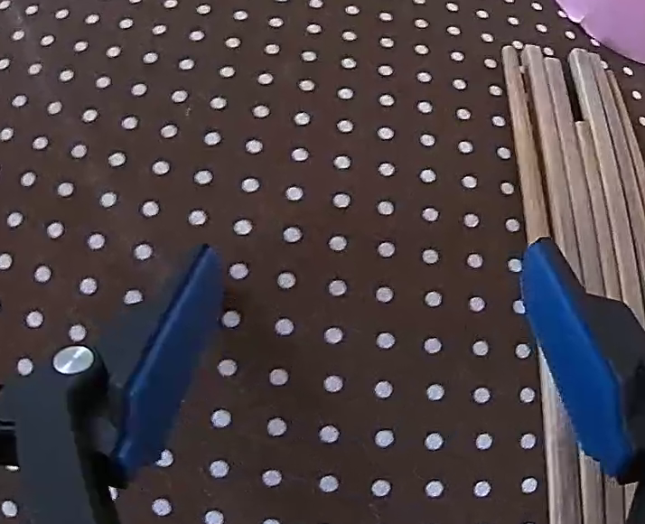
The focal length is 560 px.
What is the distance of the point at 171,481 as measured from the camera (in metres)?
0.12

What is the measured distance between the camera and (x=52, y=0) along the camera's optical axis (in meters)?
0.16

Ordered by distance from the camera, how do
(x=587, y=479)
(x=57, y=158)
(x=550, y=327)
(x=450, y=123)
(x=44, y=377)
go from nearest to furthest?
(x=44, y=377)
(x=550, y=327)
(x=587, y=479)
(x=57, y=158)
(x=450, y=123)

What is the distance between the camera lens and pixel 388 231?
0.487 ft

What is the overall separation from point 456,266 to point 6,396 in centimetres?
11.2

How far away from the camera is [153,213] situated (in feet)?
0.47

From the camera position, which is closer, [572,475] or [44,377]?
[44,377]

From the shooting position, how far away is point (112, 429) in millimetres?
74

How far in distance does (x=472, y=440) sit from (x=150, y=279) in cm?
8.7

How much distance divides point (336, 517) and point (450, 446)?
0.03 metres

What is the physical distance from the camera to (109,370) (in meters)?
0.08

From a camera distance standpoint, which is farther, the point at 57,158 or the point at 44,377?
the point at 57,158

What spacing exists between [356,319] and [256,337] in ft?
0.08

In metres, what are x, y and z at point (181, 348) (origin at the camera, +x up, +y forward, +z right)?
(-0.016, 0.095, -0.024)

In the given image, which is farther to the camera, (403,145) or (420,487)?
(403,145)

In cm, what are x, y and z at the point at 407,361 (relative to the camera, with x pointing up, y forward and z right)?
(-2.5, 13.7, 2.0)

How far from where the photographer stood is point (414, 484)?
0.13m

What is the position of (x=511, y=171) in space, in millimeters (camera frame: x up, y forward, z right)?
(26, 159, 56)

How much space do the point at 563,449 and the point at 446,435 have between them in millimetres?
30

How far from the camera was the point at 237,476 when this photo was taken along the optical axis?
122mm

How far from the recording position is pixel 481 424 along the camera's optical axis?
0.435ft

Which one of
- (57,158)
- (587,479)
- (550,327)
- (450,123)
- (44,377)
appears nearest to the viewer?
(44,377)
